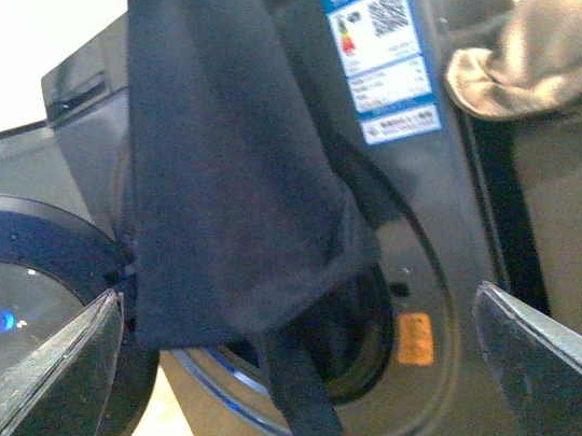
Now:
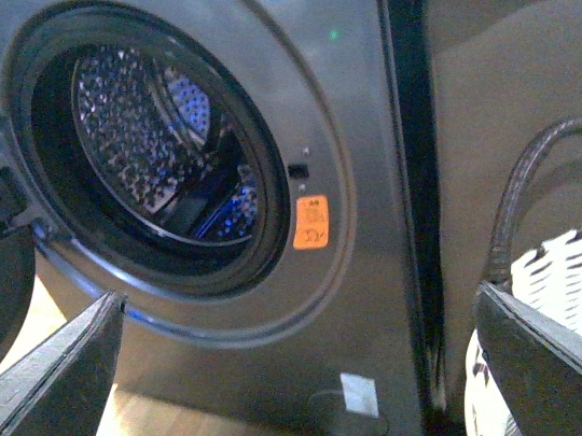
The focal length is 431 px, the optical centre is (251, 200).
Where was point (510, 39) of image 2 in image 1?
out of view
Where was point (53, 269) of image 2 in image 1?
[173, 361]
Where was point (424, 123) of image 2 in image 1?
[524, 248]
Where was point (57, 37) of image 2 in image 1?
hidden
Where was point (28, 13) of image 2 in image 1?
hidden
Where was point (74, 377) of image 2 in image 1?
on the gripper
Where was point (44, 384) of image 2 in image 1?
on the gripper
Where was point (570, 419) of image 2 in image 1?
on the gripper
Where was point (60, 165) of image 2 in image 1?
hidden
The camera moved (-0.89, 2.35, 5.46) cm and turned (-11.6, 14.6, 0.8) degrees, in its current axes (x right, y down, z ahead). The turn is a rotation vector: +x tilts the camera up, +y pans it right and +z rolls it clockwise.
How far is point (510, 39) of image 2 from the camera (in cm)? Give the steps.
Same point in image 1: out of view, so can't triangulate
Depth ≈ 28.4 cm
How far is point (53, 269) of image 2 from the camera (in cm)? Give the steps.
Same point in image 1: (173, 361)
Lens distortion: small
Without the rotation = (173, 361) rotated by (11.6, -14.6, -0.8) degrees = (61, 278)
Parallax in y = 278 - 269 = 9 px, too small to triangulate
Depth ≈ 66.1 cm
